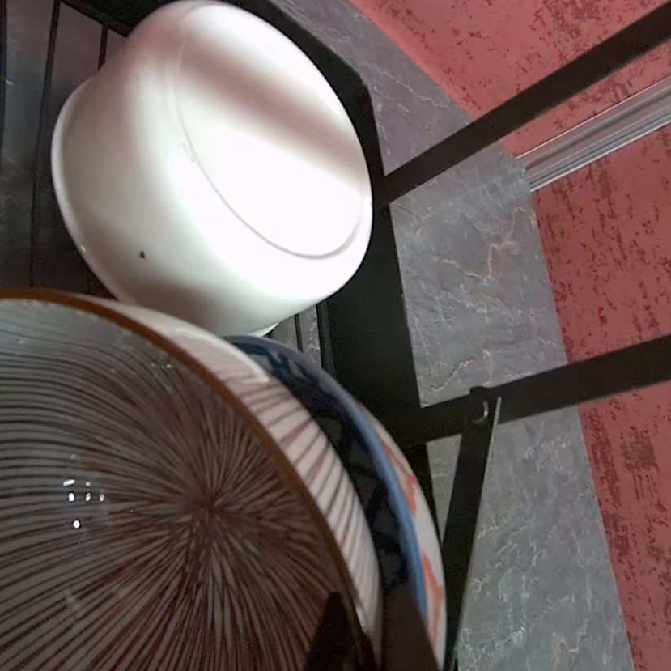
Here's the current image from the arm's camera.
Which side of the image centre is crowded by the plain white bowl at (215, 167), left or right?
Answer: left
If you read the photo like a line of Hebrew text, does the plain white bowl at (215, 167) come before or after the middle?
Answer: after
